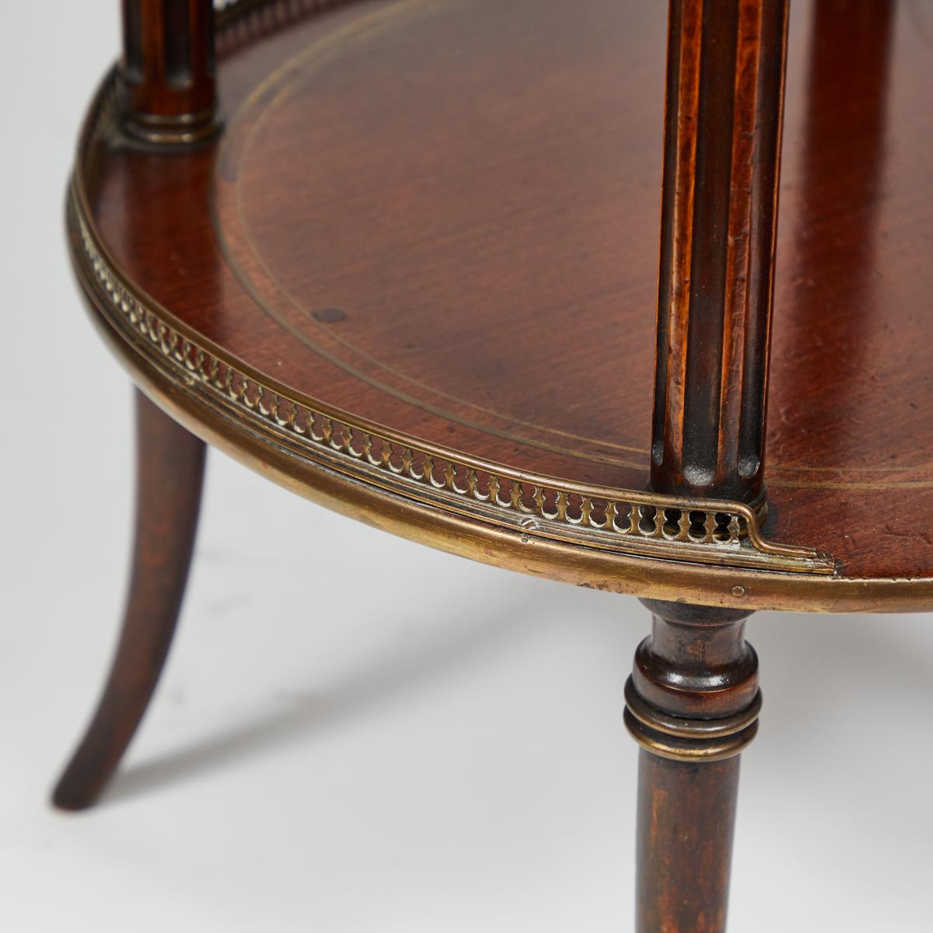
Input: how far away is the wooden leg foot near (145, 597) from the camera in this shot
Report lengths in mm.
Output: 1286 millimeters
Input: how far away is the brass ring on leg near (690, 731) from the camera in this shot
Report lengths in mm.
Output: 1019 millimeters
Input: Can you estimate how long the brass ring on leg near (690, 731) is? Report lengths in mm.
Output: 41 millimeters
